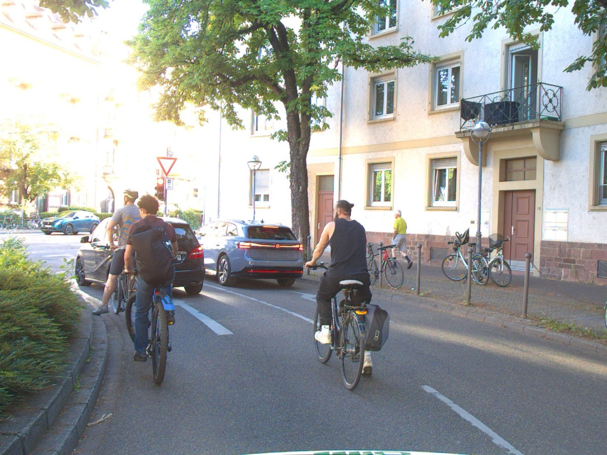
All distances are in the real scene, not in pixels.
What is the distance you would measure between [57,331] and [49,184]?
154 ft

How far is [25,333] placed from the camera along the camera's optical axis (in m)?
4.84

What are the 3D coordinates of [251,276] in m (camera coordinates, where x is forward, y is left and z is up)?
(13.72, 1.15, -1.03)

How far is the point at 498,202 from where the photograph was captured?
17843 mm

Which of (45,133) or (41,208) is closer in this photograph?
(45,133)

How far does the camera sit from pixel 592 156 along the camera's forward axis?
1502cm

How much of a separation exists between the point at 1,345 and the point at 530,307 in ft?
29.5

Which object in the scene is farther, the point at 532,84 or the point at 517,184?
the point at 532,84

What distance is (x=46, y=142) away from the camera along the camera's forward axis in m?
48.2

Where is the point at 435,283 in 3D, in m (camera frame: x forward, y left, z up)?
(14.91, -3.23, -1.31)

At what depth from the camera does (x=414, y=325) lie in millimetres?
9311

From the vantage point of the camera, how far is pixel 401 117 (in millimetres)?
21368

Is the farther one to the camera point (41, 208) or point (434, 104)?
point (41, 208)

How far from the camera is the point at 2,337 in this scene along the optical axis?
15.5 feet

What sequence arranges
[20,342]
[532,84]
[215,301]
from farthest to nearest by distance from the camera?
1. [532,84]
2. [215,301]
3. [20,342]

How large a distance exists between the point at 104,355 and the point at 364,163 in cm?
1713

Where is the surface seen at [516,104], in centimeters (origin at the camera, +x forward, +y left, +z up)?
(1665, -587, 323)

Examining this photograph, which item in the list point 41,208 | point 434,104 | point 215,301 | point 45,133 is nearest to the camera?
point 215,301

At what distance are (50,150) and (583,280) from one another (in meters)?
43.9

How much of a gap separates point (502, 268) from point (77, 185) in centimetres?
4307

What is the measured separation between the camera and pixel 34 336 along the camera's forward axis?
504cm

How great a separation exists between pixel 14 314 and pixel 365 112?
18.9 metres

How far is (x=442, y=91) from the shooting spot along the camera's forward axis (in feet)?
67.4
